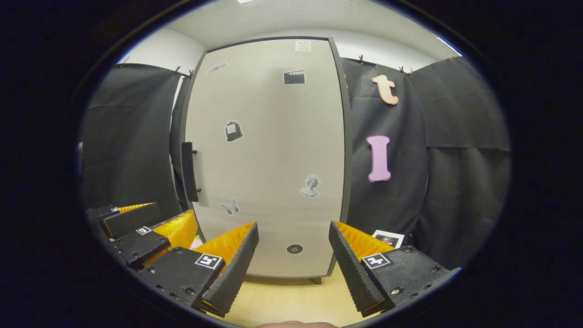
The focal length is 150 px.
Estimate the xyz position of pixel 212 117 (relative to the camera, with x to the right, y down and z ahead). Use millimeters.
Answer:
(-164, -148, 272)

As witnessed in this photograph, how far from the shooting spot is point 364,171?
814 mm

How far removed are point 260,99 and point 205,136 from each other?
14.8 cm

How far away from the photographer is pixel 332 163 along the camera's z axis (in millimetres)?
277

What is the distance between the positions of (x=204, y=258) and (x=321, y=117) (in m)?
0.290

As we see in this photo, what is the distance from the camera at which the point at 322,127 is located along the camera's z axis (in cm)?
26.3

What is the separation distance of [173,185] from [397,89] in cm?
183.9

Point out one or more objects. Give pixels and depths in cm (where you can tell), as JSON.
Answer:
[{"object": "light wooden tabletop", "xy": [291, 303]}, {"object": "tall grey cabinet", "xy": [268, 159], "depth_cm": 28.3}, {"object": "small photo card", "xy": [388, 238], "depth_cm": 49.4}, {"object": "black vertical handle", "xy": [189, 171], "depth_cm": 26.9}]

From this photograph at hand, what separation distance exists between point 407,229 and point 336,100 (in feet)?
3.849

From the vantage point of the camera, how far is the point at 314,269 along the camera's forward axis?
1.141 ft

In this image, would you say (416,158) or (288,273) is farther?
(416,158)

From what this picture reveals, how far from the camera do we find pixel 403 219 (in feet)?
2.649

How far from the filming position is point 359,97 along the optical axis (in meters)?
0.784

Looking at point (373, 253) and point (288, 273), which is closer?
point (373, 253)

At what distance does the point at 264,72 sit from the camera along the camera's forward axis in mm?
243

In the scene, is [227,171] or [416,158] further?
[416,158]

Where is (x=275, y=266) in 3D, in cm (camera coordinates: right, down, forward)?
(-3.5, 28.1, 35.1)

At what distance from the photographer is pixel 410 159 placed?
765 millimetres
